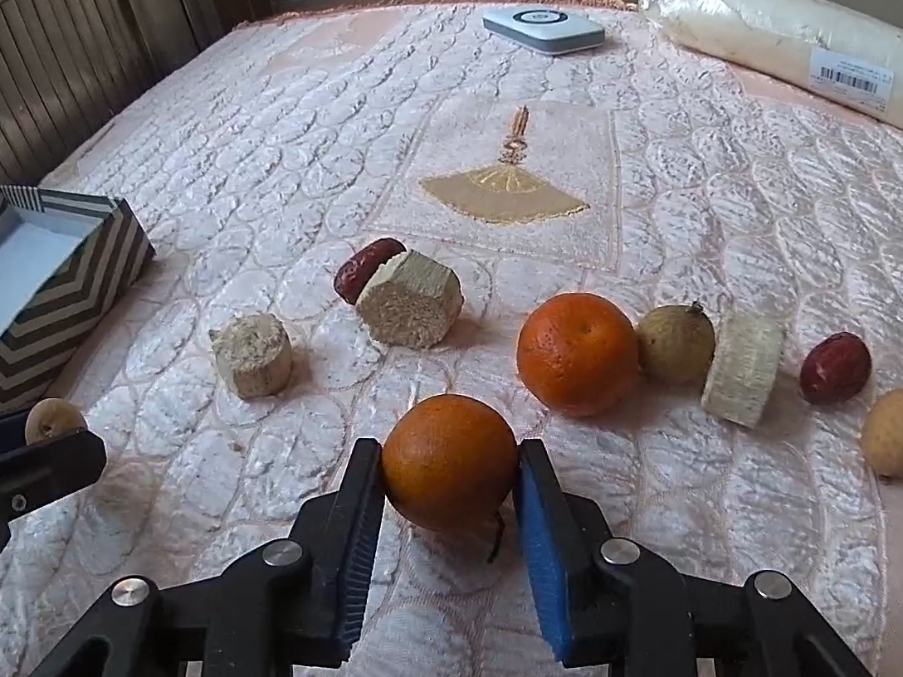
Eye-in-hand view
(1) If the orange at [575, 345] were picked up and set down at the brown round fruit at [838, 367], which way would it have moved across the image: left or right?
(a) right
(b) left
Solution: (a)
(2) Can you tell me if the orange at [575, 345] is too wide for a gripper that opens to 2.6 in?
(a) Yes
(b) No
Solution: (b)
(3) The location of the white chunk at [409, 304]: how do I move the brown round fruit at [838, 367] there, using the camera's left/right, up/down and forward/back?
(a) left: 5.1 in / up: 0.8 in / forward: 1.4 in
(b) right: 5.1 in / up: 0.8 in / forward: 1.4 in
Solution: (a)
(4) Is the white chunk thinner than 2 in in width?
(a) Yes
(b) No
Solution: (a)
